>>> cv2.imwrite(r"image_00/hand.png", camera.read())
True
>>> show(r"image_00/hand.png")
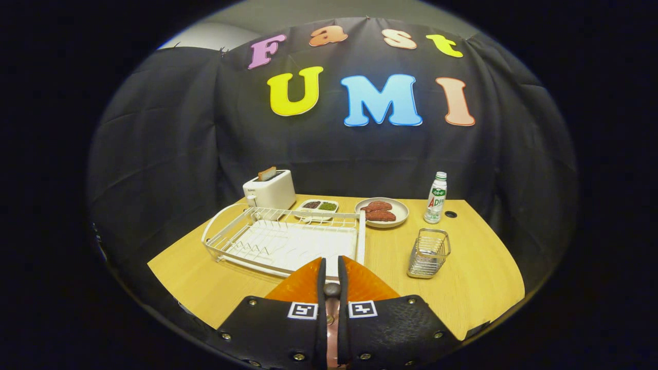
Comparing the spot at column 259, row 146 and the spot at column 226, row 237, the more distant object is the spot at column 259, row 146.
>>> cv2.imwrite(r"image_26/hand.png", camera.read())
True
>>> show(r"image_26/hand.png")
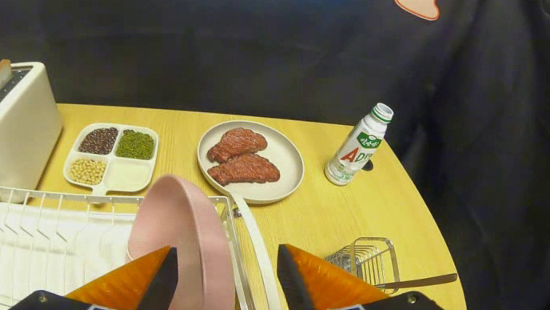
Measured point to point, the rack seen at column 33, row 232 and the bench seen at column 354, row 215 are 545 millimetres apart.
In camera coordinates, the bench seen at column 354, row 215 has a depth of 479 millimetres.
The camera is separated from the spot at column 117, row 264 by 268 millimetres.
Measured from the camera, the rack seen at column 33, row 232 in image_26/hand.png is 234 millimetres away.
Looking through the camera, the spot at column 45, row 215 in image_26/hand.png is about 262 millimetres away.
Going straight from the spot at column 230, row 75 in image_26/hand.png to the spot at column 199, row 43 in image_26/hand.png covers 111 millimetres.
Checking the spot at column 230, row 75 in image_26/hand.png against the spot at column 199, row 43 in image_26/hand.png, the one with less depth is the spot at column 199, row 43 in image_26/hand.png.
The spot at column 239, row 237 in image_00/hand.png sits 487 millimetres from the camera.
